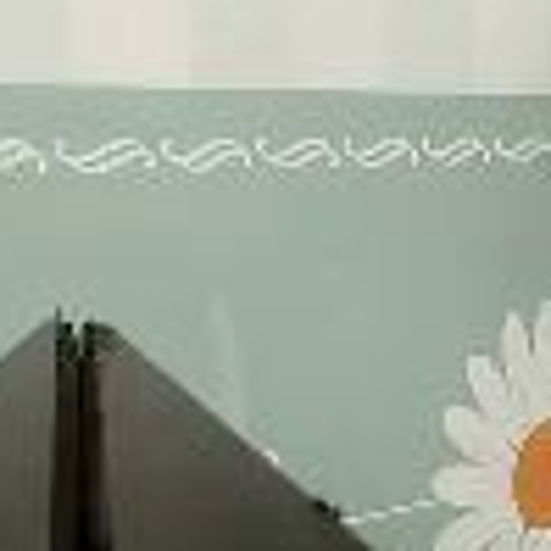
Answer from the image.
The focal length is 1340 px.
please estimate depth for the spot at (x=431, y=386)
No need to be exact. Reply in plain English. The depth is 44 cm.
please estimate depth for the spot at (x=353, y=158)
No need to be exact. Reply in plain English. The depth is 41 cm.
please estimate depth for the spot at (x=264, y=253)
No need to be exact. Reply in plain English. The depth is 39 cm.
